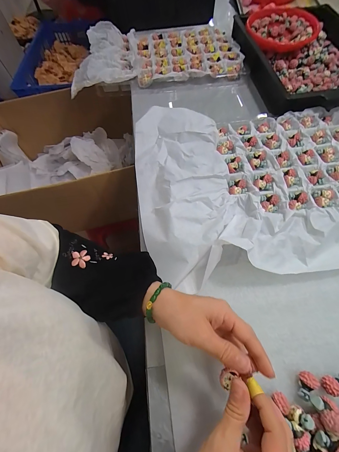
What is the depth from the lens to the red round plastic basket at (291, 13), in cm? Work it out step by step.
Edge pixels: (246, 30), (320, 30)
Physical size across the view ≈ 20.3 cm
Size in pixels = 320 - 246 = 74 px
Focal length ≈ 210 px
Depth = focal length * physical size / size in pixels = 210 * 20.3 / 74 = 57.6 cm
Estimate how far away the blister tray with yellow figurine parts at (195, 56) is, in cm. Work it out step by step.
Edge pixels: (135, 65), (243, 54)
Physical size across the view ≈ 30.6 cm
Size in pixels = sqrt((243 - 135)^2 + (65 - 54)^2) = 109 px
Depth = focal length * physical size / size in pixels = 210 * 30.6 / 109 = 59.0 cm
